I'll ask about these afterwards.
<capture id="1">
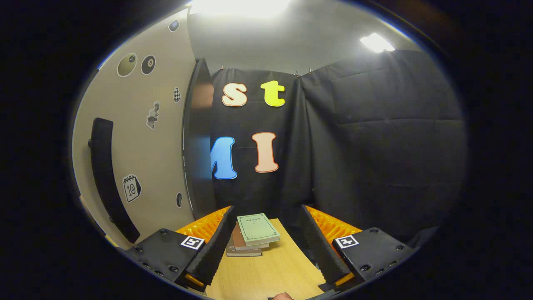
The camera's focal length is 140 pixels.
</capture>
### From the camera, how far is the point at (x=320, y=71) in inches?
Approximately 32.0 inches.

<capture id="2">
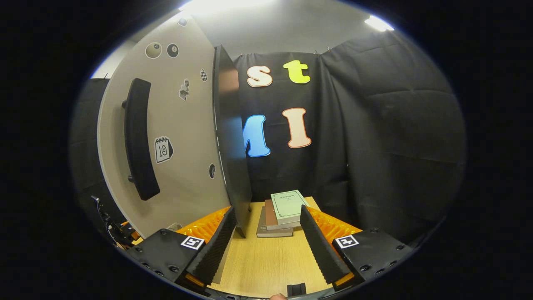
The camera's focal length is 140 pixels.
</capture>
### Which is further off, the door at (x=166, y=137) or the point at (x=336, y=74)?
The point at (x=336, y=74) is the more distant one.

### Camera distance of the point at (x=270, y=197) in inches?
Estimated at 34.4 inches.

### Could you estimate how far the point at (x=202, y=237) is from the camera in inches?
About 3.1 inches.

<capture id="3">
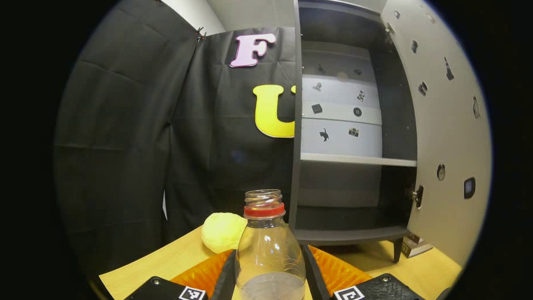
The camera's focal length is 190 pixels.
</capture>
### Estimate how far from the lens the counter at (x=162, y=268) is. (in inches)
13.0 inches, roughly.

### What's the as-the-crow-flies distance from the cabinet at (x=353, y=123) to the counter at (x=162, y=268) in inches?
It's about 32.8 inches.

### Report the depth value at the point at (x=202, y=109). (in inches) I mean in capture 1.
I'd estimate 17.9 inches.

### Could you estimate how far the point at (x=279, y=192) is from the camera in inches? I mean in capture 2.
Somewhere near 34.6 inches.

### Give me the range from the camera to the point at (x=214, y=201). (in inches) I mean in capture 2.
The point at (x=214, y=201) sits about 12.5 inches away.

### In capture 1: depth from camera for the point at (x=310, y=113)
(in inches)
I'd estimate 36.0 inches.

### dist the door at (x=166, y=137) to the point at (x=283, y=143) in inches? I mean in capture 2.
About 29.2 inches apart.

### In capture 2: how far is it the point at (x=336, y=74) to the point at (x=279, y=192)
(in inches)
roughly 41.7 inches

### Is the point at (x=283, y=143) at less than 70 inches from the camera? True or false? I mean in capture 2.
True

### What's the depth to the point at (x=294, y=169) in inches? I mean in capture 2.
34.3 inches from the camera.

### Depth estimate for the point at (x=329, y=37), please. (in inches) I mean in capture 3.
It's about 25.5 inches away.

